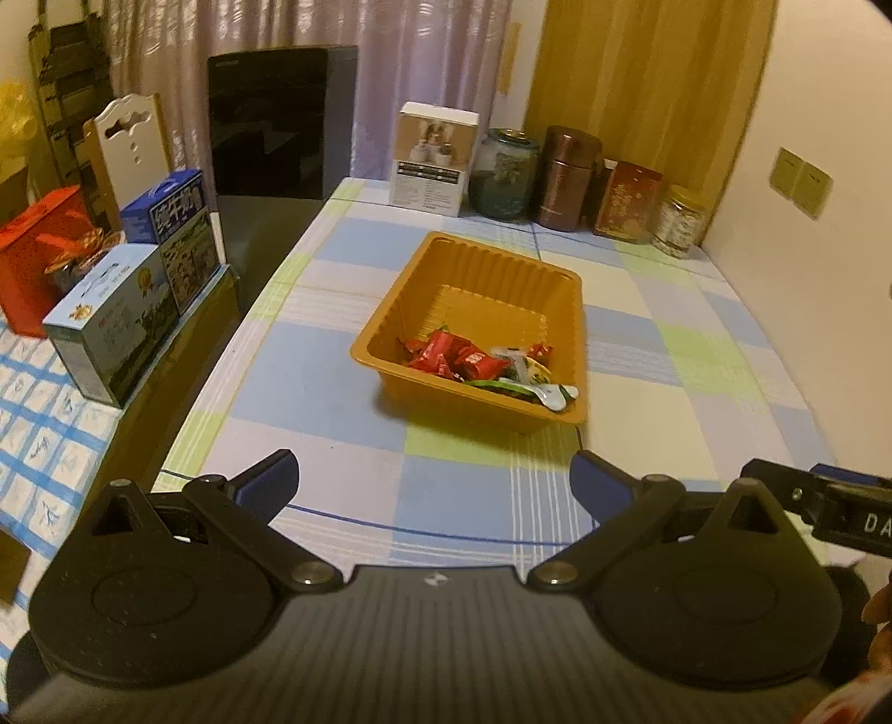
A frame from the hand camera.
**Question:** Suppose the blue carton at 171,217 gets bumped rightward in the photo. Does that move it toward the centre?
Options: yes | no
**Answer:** yes

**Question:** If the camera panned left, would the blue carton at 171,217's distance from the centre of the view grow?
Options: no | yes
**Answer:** no

